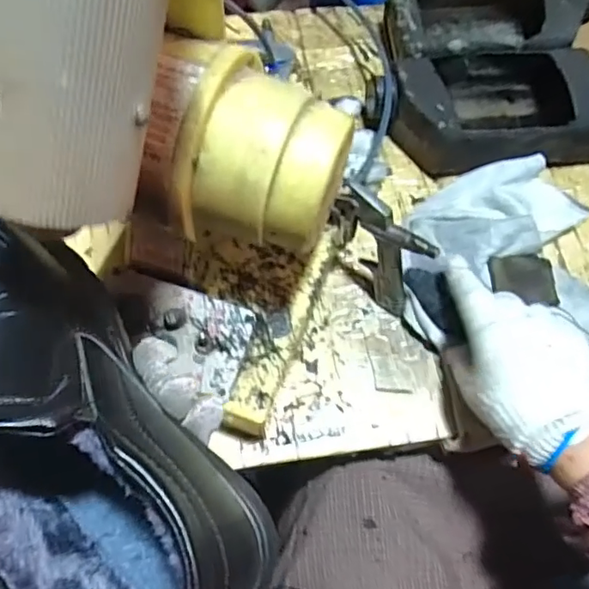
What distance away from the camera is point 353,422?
0.448 meters

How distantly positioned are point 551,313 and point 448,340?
0.266ft

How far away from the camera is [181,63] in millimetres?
306

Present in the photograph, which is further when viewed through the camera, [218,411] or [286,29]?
[286,29]

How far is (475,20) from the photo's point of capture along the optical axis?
63.0cm

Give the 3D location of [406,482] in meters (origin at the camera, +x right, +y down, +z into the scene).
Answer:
(0.094, 0.159, 0.469)

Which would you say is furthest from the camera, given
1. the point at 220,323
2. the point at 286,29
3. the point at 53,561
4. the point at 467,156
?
the point at 286,29

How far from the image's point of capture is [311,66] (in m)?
0.608

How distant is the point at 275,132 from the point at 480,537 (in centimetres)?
37.5

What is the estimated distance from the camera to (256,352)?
1.347ft

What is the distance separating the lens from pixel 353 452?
0.438 metres

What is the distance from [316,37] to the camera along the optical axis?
628mm

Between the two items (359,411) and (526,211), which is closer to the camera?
(359,411)

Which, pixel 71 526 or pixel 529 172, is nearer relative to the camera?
pixel 71 526

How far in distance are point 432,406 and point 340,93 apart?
339 mm

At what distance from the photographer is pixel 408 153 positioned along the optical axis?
558 millimetres

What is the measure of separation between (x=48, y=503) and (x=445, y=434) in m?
0.297

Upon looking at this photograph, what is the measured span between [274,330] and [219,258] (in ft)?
0.251

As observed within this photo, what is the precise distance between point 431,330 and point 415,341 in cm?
2.1

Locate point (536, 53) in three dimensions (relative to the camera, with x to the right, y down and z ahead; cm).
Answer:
(24.4, -24.3, 55.6)

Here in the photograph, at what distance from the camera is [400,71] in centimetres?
52.6

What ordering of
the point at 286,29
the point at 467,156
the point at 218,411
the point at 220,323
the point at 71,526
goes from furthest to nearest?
the point at 286,29, the point at 467,156, the point at 220,323, the point at 218,411, the point at 71,526

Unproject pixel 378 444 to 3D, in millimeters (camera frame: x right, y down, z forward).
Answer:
(66, 119, 441)
